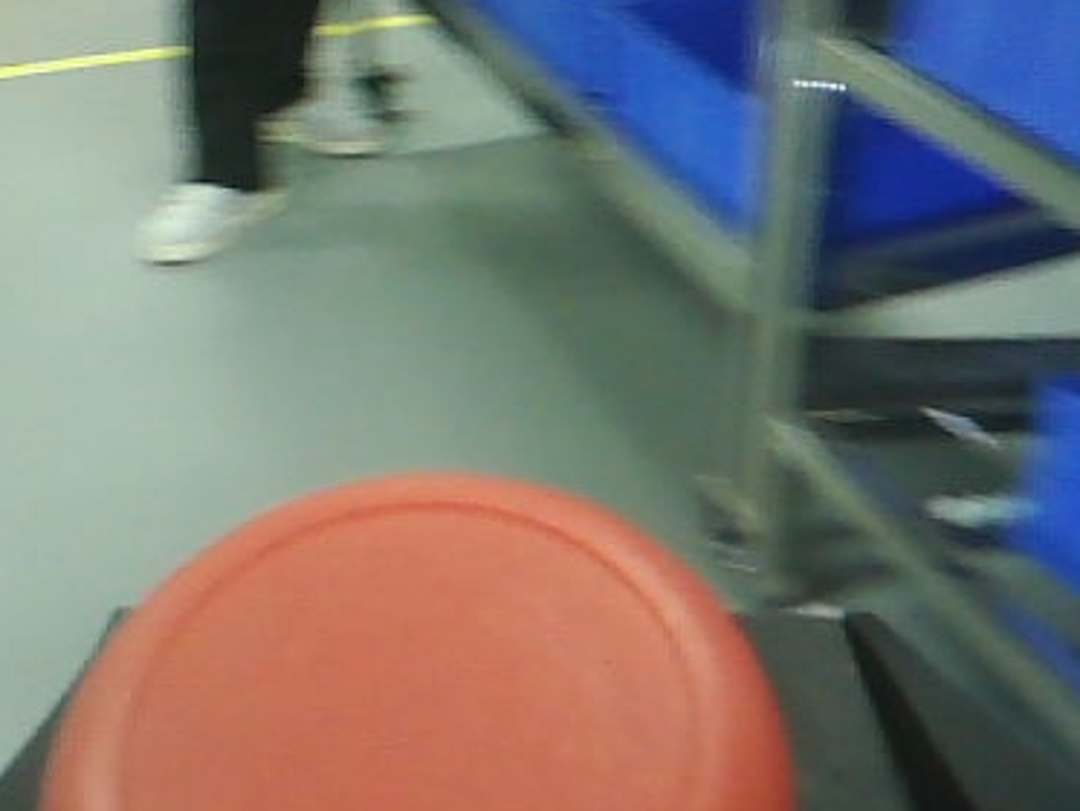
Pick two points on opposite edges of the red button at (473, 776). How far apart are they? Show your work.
Actual span ≈ 4.0 cm
Edge pixels: (47, 776), (789, 776)
Span in the image = 789 − 47 = 742 px
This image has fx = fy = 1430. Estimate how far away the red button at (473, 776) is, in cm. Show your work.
Depth = focal length × actual span / span in the image = 1430 × 4.0 / 742 = 7.7 cm
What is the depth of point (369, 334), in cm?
201.4
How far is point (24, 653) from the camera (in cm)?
149.1
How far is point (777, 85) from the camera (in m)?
1.301
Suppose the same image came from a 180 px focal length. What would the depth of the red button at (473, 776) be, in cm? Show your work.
Depth = focal length × actual span / span in the image = 180 × 4.0 / 742 = 1.0 cm
